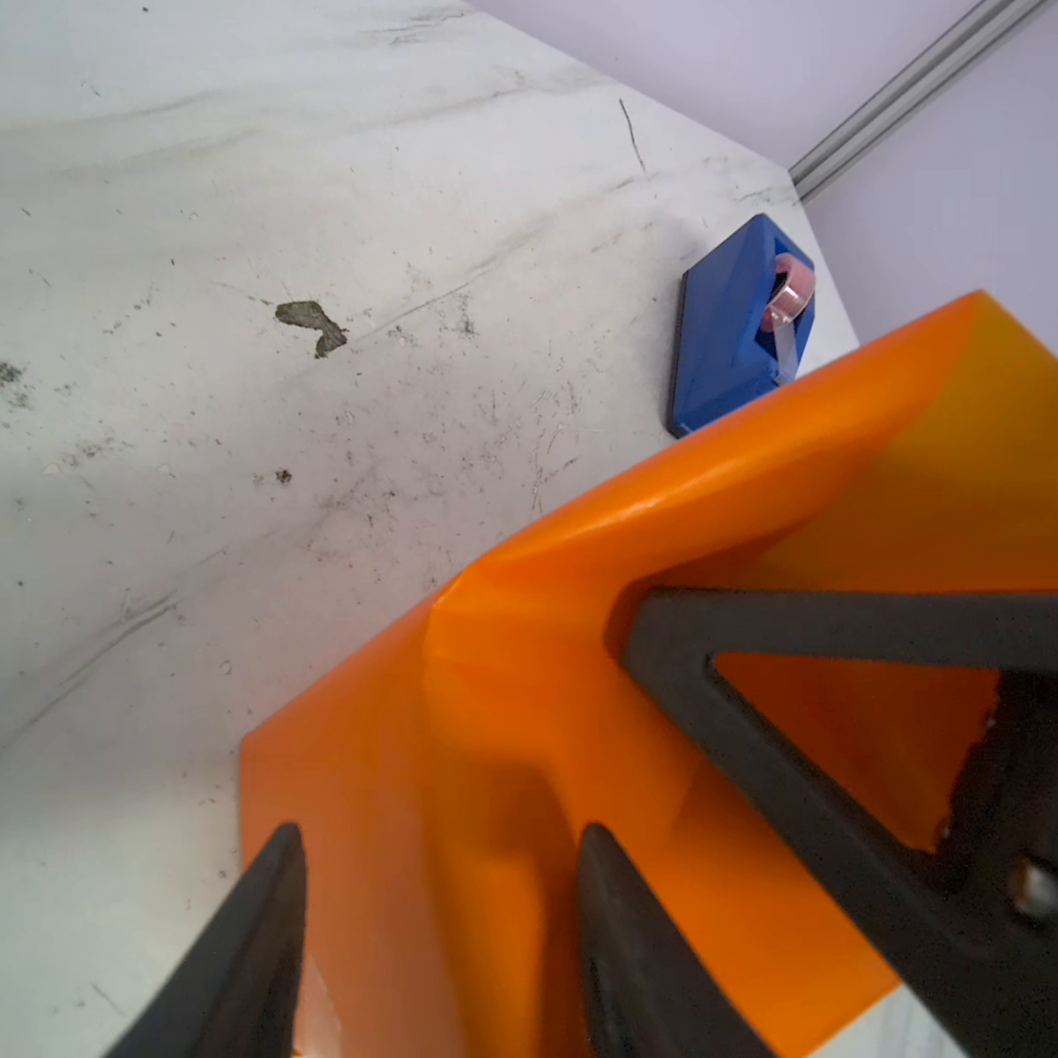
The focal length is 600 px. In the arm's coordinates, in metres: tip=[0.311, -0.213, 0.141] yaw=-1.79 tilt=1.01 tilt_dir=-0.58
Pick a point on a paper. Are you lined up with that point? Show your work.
Paper: at (531, 778)
Going straight down, the gripper lands at: (442, 866)
Offset right in the picture ≈ 0.014 m
Offset up in the picture ≈ 0.012 m
Picture right, in the arm's axes = (cos(yaw), sin(yaw)) = (cos(-1.79), sin(-1.79)) = (-0.217, -0.976)
Picture up, in the arm's axes = (-sin(yaw), cos(yaw)) = (0.976, -0.217)
Move = offset right × picture right + offset up × picture up = 0.014 × (-0.217, -0.976) + 0.012 × (0.976, -0.217) = (0.009, -0.016) m
New position = tip + move = (0.311, -0.213) + (0.009, -0.016) = (0.320, -0.229) m
Length of the move = √(0.009² + (-0.016)²) = 0.018 m
Lined up (within 0.02 m)? 0.018 < 0.02, so yes
